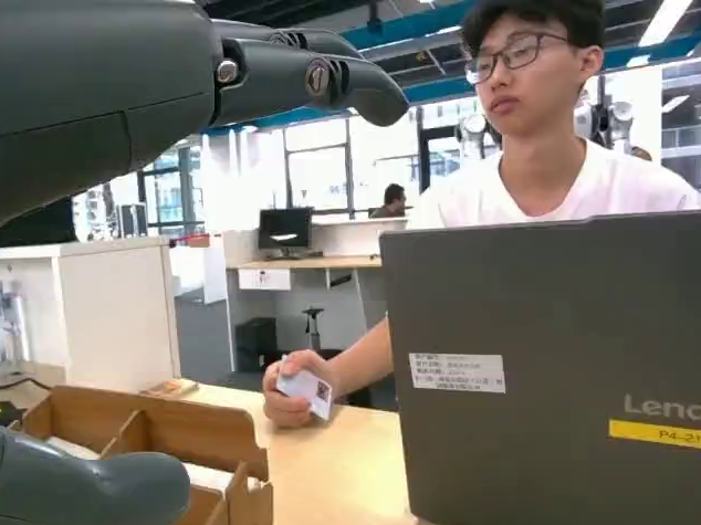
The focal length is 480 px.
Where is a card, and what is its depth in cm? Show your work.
Location: (303, 387)
Endpoints: (288, 376), (330, 408)
Apparent span = sqrt((330 - 288)^2 + (408 - 376)^2) = 53 px
Real span ≈ 6.8 cm
Distance from the camera = focal length * real span / apparent span = 480 * 6.8 / 53 = 61.6 cm
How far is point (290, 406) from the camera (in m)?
0.597
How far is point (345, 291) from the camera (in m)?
2.562
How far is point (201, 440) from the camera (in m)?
0.334
